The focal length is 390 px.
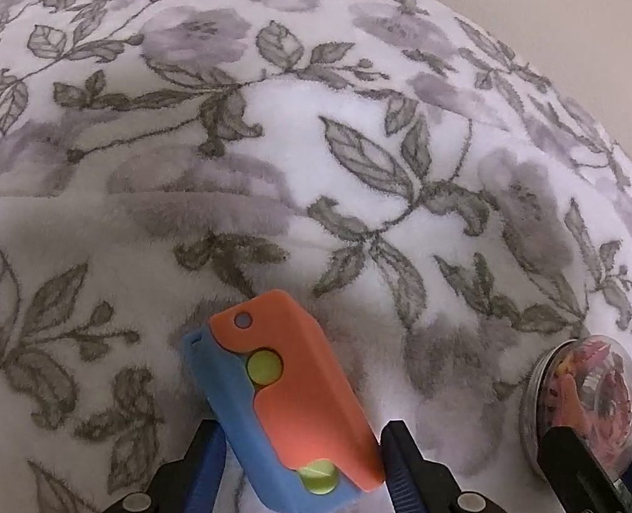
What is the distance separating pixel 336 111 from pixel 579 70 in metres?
0.262

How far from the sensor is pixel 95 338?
116mm

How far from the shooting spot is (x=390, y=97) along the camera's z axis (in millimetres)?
189

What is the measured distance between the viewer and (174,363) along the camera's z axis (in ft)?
0.393

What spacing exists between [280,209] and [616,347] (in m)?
0.169

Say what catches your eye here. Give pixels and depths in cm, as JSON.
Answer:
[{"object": "floral blanket", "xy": [50, 214], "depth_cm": 12.8}]

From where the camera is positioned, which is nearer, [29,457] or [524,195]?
[29,457]

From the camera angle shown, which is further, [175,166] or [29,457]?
[175,166]

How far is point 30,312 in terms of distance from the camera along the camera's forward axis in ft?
0.369

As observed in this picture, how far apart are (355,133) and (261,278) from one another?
3.46 inches

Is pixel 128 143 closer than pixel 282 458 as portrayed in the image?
No

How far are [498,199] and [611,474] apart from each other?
5.95 inches

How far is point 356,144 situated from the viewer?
0.574 feet

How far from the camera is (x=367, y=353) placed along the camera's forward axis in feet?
0.445

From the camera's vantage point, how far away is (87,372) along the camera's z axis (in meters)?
0.111

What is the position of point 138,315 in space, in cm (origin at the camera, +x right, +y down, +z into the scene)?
(-6.2, 1.9, 12.3)

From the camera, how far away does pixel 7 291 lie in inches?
4.44

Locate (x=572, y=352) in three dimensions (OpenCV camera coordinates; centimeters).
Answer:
(11.2, 3.5, 13.7)
